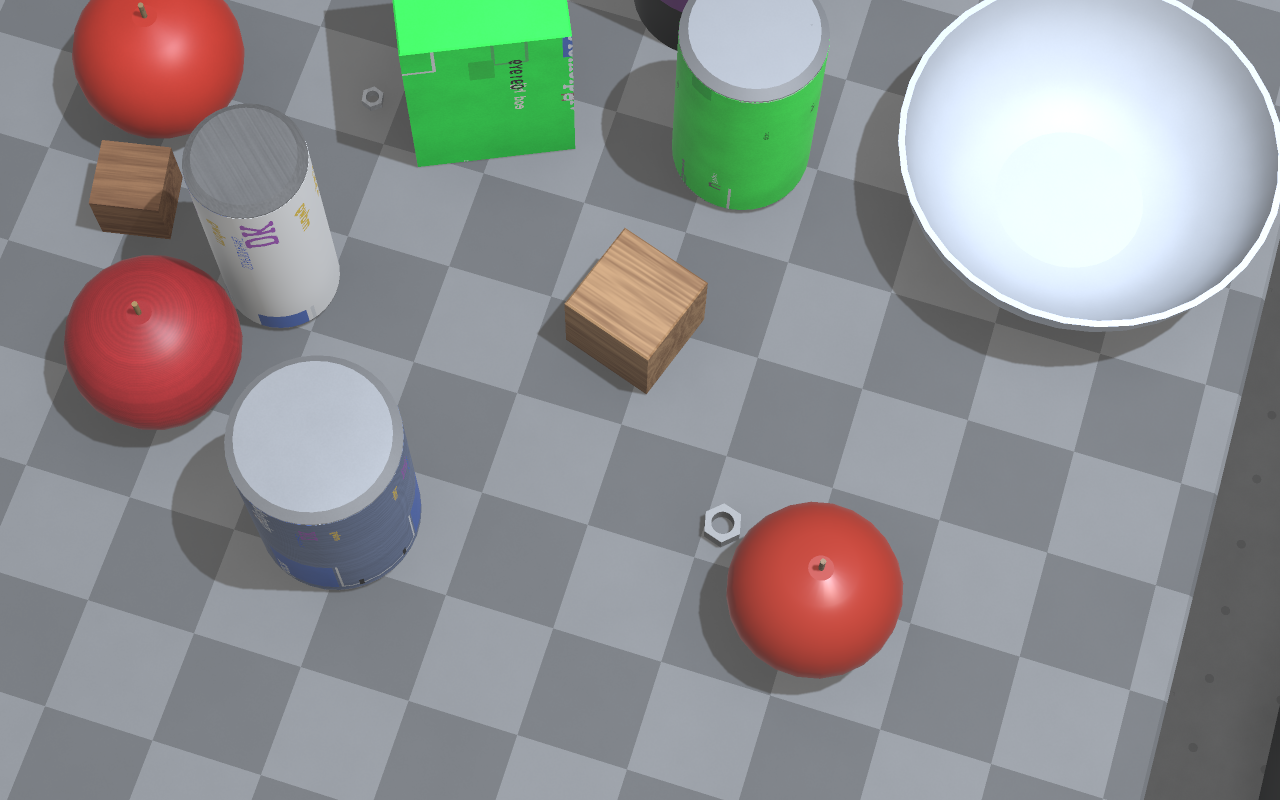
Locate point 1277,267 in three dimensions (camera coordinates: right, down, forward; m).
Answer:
(0.503, -0.105, 1.886)

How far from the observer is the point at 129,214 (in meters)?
1.109

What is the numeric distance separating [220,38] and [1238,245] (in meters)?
0.477

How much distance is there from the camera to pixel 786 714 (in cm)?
105.9

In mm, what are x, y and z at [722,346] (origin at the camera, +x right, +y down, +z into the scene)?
(39, -25, 1117)

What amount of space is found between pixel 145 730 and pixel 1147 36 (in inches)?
22.20

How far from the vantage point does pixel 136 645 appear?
106.6 cm

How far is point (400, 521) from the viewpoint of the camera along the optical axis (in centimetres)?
103.4

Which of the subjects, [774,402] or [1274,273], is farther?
[1274,273]

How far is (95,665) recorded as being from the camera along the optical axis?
1062mm

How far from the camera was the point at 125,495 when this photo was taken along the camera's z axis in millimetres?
1089

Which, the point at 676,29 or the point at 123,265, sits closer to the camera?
the point at 123,265

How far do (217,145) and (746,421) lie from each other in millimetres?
275

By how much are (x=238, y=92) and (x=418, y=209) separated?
108 mm

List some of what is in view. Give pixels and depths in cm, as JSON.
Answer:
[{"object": "can", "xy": [325, 471], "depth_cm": 97.9}, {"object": "box", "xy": [486, 77], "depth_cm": 106.9}]

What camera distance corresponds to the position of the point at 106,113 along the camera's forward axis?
110.9 cm

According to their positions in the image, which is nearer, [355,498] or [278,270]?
[355,498]

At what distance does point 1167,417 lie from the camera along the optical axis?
3.636ft
